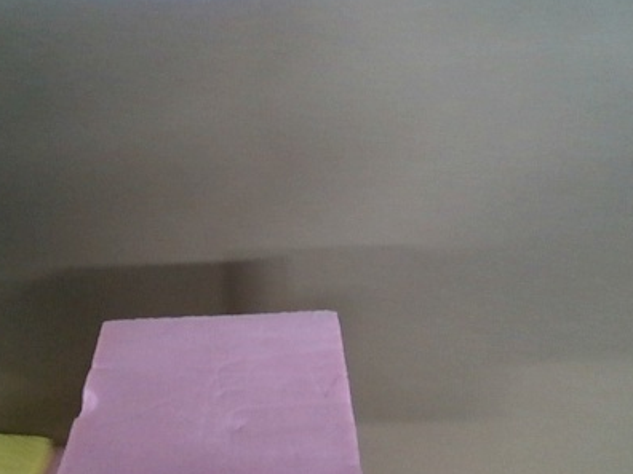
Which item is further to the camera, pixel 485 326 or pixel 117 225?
pixel 485 326

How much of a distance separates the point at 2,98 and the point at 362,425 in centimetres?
16.7

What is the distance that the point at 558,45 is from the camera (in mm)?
175

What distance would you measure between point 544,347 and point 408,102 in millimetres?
101

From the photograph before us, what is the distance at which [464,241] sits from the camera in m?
0.20

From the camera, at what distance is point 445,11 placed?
170 millimetres

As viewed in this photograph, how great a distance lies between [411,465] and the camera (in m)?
0.24

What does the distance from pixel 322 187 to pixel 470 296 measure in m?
0.06

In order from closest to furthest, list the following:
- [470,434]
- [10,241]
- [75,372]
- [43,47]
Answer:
[43,47] → [10,241] → [75,372] → [470,434]

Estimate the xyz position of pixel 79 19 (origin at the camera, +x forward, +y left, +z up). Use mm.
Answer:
(166, 65, 59)

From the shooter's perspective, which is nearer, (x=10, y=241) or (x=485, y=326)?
(x=10, y=241)

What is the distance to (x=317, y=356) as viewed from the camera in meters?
0.14

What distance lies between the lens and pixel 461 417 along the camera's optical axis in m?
0.23

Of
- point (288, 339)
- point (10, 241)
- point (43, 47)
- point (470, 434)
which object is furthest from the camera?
point (470, 434)

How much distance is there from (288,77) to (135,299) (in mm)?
89

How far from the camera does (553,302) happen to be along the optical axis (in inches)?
8.34

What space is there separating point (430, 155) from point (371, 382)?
0.284ft

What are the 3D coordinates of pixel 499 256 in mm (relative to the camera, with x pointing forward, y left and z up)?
(203, -58, -6)

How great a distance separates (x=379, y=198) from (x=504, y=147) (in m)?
0.04

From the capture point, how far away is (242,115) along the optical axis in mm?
180

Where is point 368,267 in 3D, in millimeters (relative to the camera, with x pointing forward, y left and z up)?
(204, -16, -10)

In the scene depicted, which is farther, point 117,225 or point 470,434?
point 470,434

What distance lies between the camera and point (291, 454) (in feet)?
0.39
